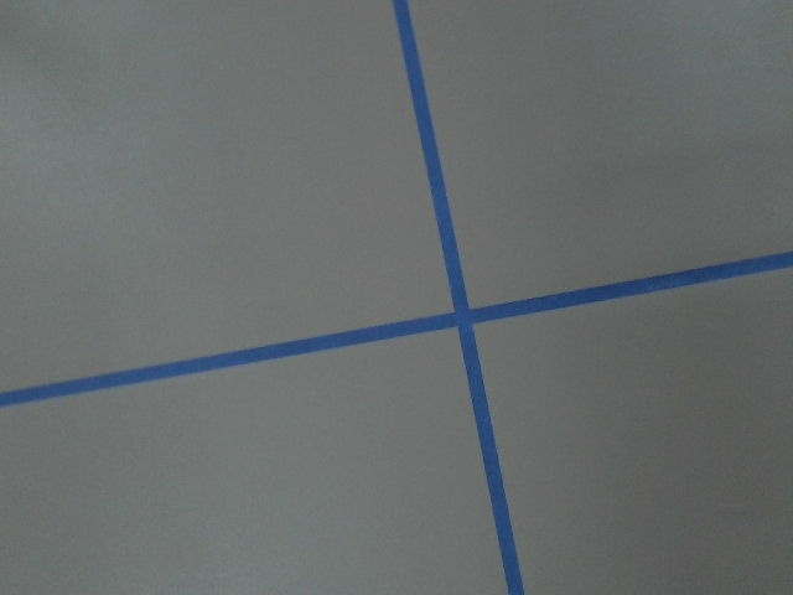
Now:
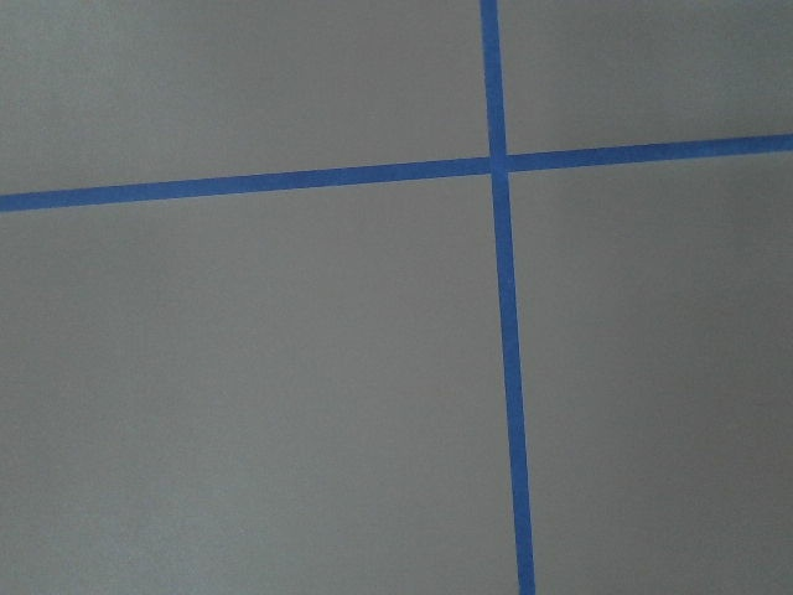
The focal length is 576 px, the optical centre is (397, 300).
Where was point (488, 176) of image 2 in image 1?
[455, 329]
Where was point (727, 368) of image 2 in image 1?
[698, 485]
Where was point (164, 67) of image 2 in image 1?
[161, 263]
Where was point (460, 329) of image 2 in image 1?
[443, 470]
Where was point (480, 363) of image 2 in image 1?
[465, 501]
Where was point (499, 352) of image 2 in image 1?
[482, 489]
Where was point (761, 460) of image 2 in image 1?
[743, 570]
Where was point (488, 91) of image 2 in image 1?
[445, 254]
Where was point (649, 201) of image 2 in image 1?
[603, 337]
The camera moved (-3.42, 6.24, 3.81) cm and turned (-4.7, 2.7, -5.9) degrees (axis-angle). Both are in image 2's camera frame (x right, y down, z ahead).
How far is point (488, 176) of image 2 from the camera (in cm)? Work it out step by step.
Match in image 1: (455, 329)
Lens distortion: small
Corrected for the turn = (455, 329) rotated by (4.7, -2.7, 5.9) degrees = (427, 286)
Shift in y = 286 − 176 = 110 px
Pixels from centre = 286 − 300 = -14 px
Depth = (focal length × move down − pixels from centre × move ahead) / shift = (576 × 6.24 − (-14) × 3.81) / 110 = (3594.24 − (-53.34)) / 110 = 3647.58 / 110 = 33.2 cm
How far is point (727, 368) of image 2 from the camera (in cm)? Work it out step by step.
Match in image 1: (698, 485)
Lens distortion: small
Corrected for the turn = (698, 485) rotated by (4.7, -2.7, 5.9) degrees = (640, 458)
Shift in y = 458 − 368 = 90 px
Pixels from centre = 458 − 300 = 158 px
Depth = (focal length × move down − pixels from centre × move ahead) / shift = (576 × 6.24 − 158 × 3.81) / 90 = (3594.24 − 601.98) / 90 = 2992.26 / 90 = 33.2 cm
